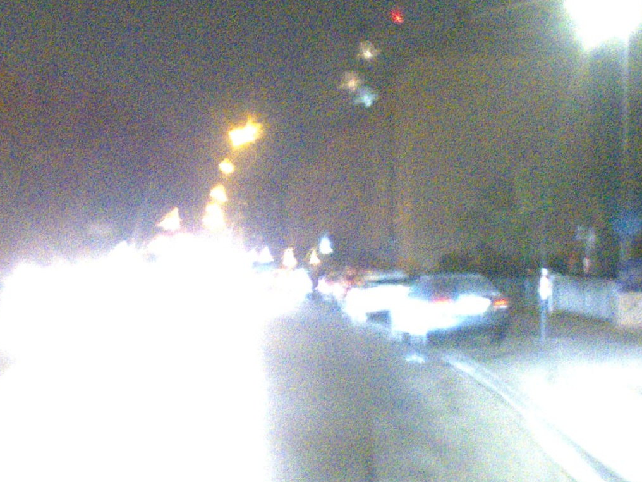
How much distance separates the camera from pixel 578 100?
227ft

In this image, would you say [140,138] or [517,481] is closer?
[517,481]

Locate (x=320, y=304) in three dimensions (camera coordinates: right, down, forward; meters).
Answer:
(-0.06, 2.93, 49.39)

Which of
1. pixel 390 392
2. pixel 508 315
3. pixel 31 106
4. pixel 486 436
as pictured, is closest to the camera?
pixel 486 436

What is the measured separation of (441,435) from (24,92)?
41.3 meters

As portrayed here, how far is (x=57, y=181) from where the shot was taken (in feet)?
164

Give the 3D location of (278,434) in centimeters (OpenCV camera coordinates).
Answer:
(-39, 172, 948)

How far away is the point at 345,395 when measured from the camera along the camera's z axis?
40.8ft

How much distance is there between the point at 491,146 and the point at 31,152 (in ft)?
107

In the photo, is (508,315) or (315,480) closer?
(315,480)

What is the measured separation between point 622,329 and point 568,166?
46.0 m

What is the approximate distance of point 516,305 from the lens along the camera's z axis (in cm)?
2128

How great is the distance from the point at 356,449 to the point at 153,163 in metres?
43.0

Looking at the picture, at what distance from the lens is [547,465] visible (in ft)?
26.1

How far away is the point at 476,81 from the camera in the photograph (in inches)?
2709

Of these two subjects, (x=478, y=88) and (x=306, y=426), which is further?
(x=478, y=88)

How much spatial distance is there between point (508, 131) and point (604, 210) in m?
44.3

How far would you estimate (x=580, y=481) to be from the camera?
739 cm

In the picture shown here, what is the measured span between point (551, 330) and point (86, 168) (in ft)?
105

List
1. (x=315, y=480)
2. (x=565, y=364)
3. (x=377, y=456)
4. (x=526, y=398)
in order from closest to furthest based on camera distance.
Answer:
1. (x=315, y=480)
2. (x=377, y=456)
3. (x=526, y=398)
4. (x=565, y=364)

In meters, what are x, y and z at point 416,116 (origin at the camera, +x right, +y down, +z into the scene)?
(6.42, -7.98, 68.54)

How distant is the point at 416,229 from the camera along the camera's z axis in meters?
68.4

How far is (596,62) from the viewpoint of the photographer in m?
69.5
